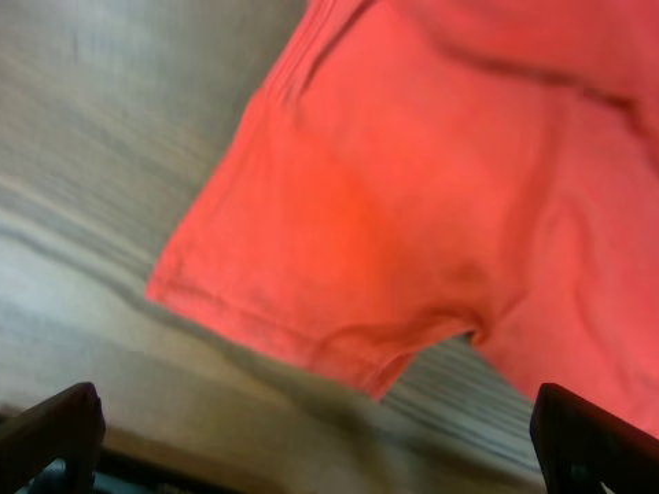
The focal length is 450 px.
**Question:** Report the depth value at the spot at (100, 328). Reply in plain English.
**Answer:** The camera sees the spot at (100, 328) at a depth of 12.0 inches.

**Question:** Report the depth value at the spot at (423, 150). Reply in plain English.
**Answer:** The camera sees the spot at (423, 150) at a depth of 12.0 inches.

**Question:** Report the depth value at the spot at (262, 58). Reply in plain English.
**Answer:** The camera sees the spot at (262, 58) at a depth of 11.0 inches.

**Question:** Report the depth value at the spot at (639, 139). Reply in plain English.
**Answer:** The camera sees the spot at (639, 139) at a depth of 12.8 inches.

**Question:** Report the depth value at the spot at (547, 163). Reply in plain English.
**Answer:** The camera sees the spot at (547, 163) at a depth of 12.6 inches.

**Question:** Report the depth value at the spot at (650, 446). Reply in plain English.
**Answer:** The camera sees the spot at (650, 446) at a depth of 2.6 inches.

